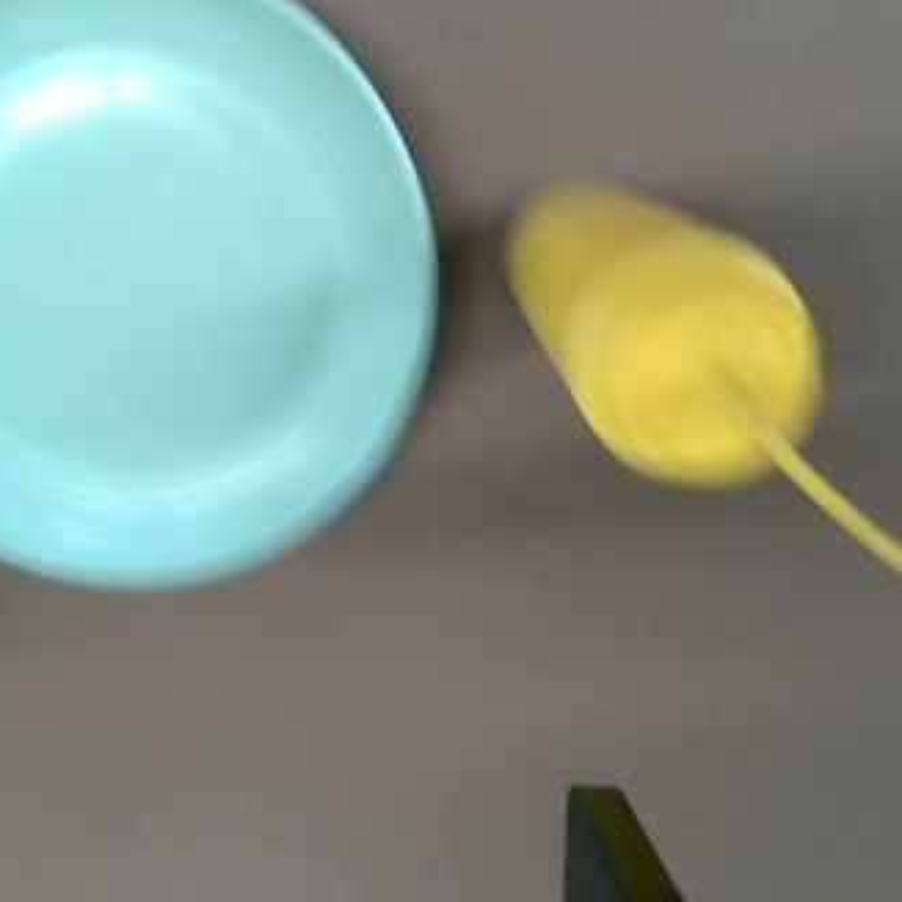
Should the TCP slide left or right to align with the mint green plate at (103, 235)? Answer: Left
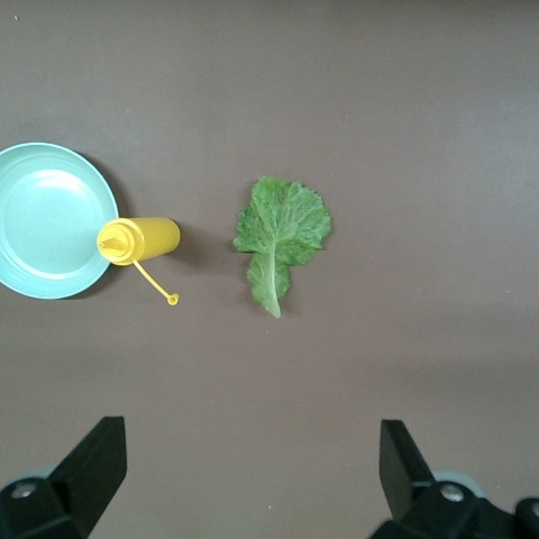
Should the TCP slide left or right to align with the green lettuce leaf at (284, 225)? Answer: Right
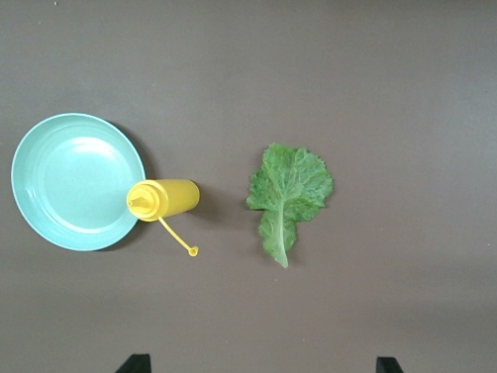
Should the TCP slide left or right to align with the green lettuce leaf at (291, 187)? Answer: Right
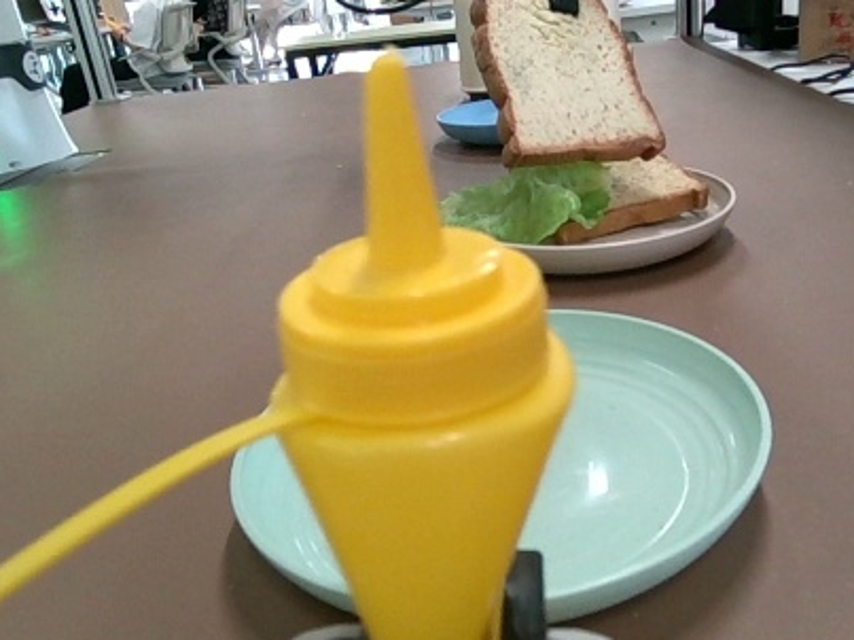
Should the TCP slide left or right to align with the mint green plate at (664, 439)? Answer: Right
